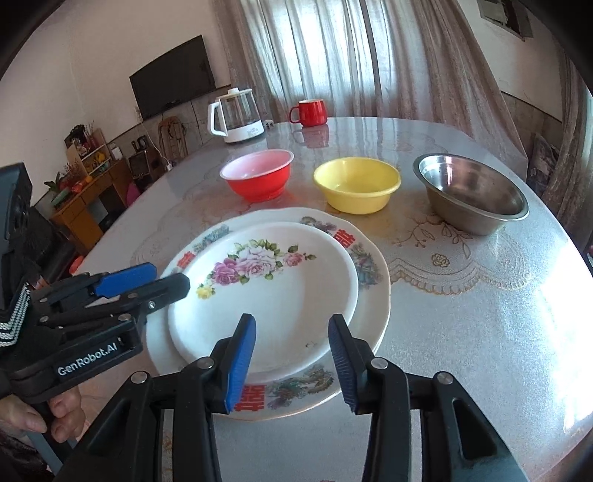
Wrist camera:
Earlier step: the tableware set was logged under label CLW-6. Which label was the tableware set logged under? Label CLW-6
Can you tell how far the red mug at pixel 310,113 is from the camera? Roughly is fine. About 61 centimetres
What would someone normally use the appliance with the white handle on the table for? It is a kettle, normally used for boiling water.
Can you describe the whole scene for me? A black gripper reaches over a table where a floral plate sits on top of a larger patterned one. Behind them are a red bowl, a yellow bowl, a metal bowl, a kettle and a red mug. Further back there are curtains, a wall-mounted screen and a cluttered wooden desk.
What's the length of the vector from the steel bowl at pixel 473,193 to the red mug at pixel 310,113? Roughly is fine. About 56 centimetres
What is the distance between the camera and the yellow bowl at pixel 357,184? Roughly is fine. About 32 centimetres
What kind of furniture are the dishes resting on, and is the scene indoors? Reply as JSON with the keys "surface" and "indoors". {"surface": "table", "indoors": true}
